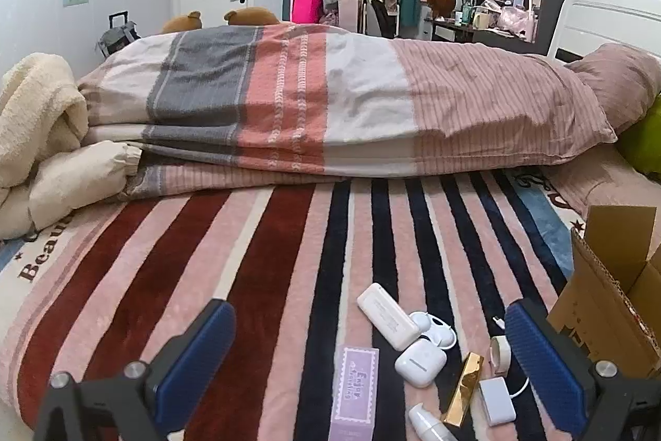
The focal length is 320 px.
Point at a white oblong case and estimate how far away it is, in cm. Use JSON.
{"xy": [388, 315], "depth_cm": 33.6}
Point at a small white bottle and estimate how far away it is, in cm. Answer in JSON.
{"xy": [435, 431], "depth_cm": 22.8}
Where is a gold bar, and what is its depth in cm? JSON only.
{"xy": [464, 387], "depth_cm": 27.2}
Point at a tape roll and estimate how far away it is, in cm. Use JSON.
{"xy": [500, 353], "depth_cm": 28.2}
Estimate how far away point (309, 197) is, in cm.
55.2
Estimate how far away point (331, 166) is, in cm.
56.2
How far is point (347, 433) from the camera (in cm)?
22.0
